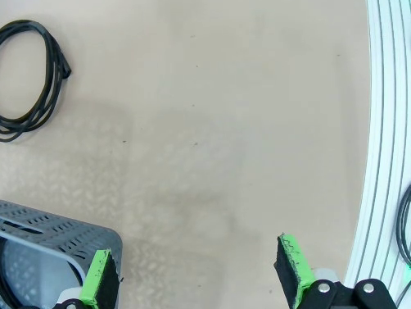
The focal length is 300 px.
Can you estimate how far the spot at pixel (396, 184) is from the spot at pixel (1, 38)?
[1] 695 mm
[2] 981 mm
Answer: 1
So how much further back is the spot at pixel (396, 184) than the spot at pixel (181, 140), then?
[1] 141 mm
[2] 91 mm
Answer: 1
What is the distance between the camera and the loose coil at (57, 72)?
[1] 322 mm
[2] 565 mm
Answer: 1
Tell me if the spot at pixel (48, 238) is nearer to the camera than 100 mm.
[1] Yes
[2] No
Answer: 2
